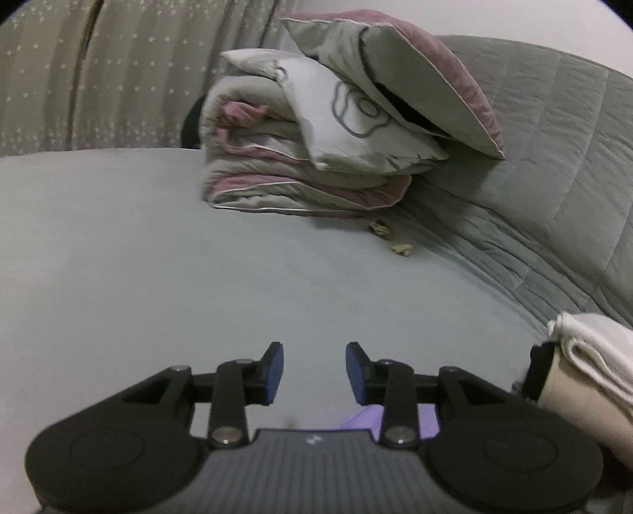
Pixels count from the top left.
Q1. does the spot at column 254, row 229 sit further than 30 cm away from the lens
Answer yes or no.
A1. Yes

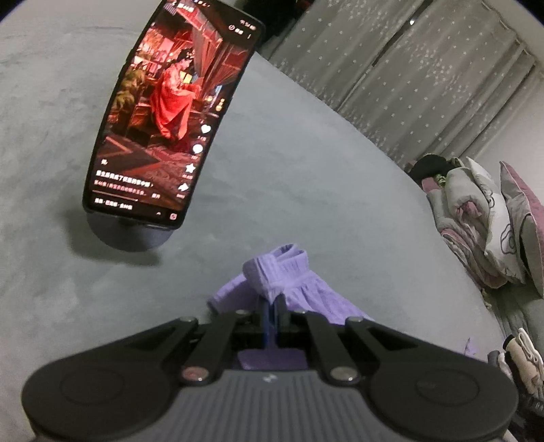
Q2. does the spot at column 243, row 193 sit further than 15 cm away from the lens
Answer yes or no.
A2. Yes

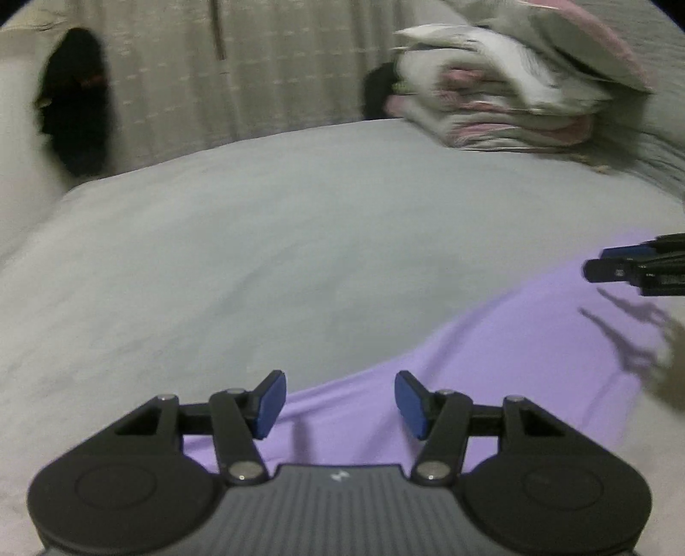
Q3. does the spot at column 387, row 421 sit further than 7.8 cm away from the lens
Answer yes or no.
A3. Yes

